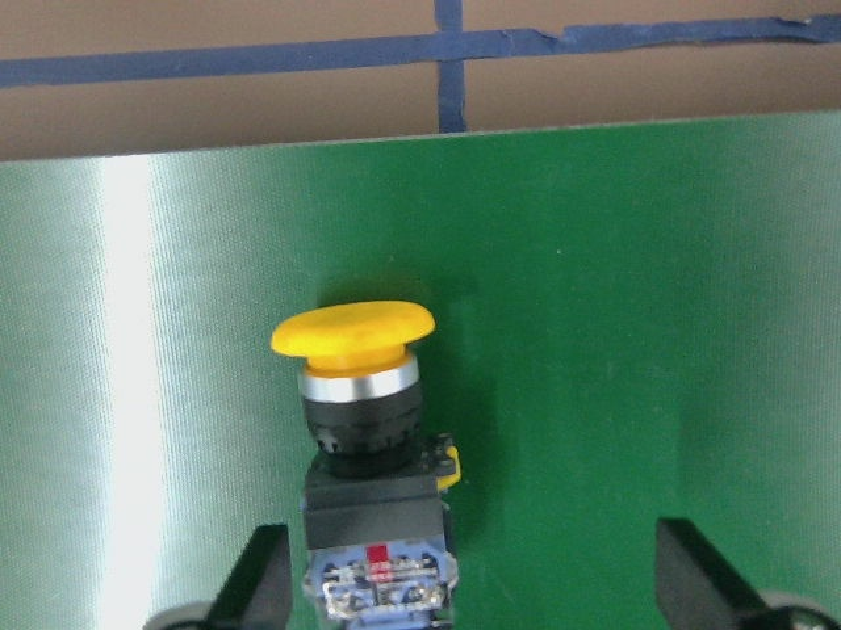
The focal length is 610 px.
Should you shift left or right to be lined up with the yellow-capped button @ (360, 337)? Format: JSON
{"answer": "left"}
